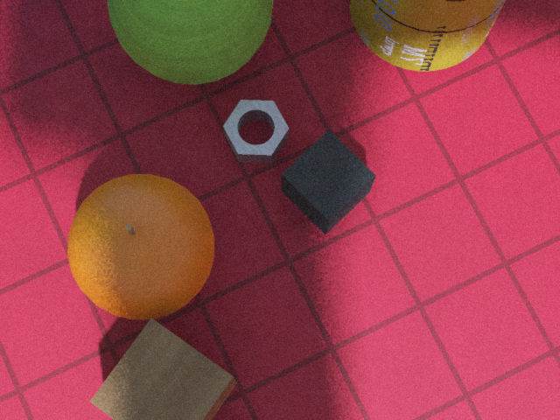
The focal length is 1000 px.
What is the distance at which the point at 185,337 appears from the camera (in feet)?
1.45

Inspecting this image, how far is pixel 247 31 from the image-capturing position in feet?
1.39

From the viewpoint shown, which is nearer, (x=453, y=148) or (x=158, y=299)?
(x=158, y=299)

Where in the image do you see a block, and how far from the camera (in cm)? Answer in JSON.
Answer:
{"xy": [163, 381], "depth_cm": 39.8}

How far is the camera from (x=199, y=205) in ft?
1.37

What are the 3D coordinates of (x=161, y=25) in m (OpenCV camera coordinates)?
(-0.049, -0.076, 0.413)

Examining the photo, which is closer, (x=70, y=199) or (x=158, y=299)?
(x=158, y=299)

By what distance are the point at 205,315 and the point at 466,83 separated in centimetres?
16.3

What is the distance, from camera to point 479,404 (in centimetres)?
43.6

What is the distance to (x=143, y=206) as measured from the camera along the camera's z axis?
1.310 feet

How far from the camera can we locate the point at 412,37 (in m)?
0.43

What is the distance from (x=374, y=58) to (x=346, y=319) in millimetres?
125

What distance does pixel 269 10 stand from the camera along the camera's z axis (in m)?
0.43

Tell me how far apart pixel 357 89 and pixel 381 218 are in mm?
63

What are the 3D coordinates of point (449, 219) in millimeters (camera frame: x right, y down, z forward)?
(77, 4, 455)

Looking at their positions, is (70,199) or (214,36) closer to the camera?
(214,36)

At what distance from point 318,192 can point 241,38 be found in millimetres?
73

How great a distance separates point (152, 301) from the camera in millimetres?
402
